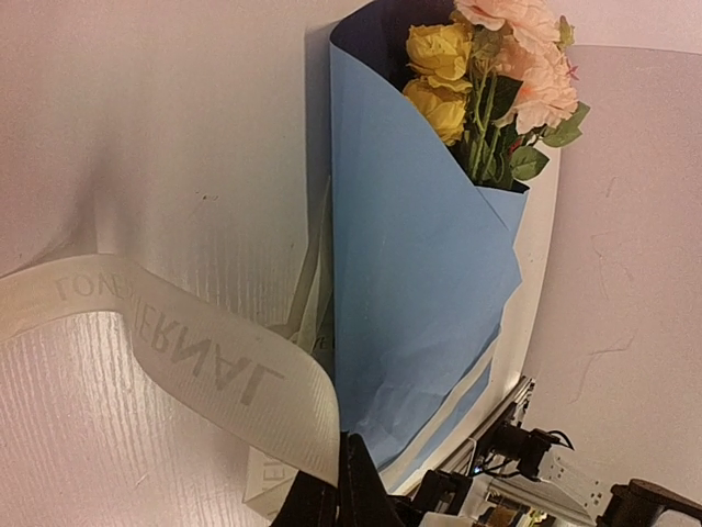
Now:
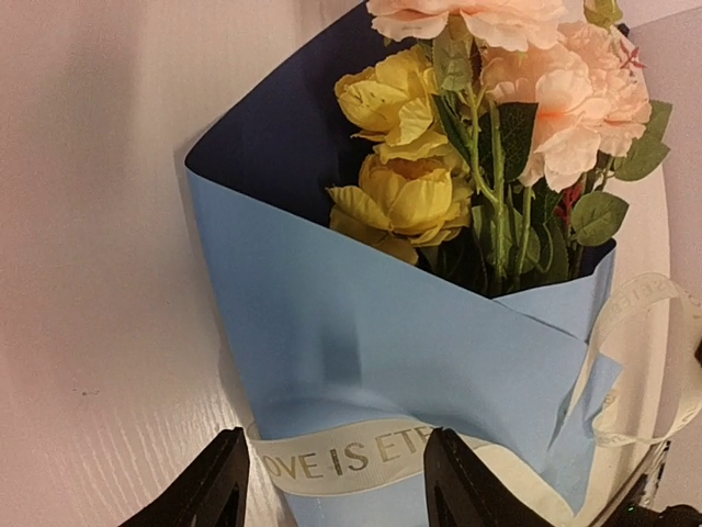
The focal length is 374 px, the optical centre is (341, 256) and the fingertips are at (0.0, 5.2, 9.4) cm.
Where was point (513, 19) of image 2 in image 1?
[534, 36]
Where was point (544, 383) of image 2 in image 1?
[490, 253]
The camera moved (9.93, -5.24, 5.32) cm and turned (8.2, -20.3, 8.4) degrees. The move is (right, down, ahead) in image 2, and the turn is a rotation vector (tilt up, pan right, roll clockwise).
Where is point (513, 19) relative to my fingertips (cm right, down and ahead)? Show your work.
Match in image 1: (534, 36)
Lens distortion: too large to triangulate
Estimated depth: about 9.6 cm
Right of the camera: about 5.6 cm
Down from the camera: about -7.7 cm
Offset = (right, down, depth) - fingertips = (5.6, -7.7, 9.6) - (0.0, 5.2, 9.4) = (5.6, -12.9, 0.2) cm
Is that point where the fingertips would close? no
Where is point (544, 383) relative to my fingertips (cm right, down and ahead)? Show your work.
Match in image 1: (490, 253)
Lens distortion: too large to triangulate
Estimated depth: about 16.5 cm
Right of the camera: about 10.4 cm
Down from the camera: about 6.5 cm
Offset = (right, down, depth) - fingertips = (10.4, 6.5, 16.5) - (0.0, 5.2, 9.4) = (10.4, 1.3, 7.1) cm
Is that point where the fingertips would close? no
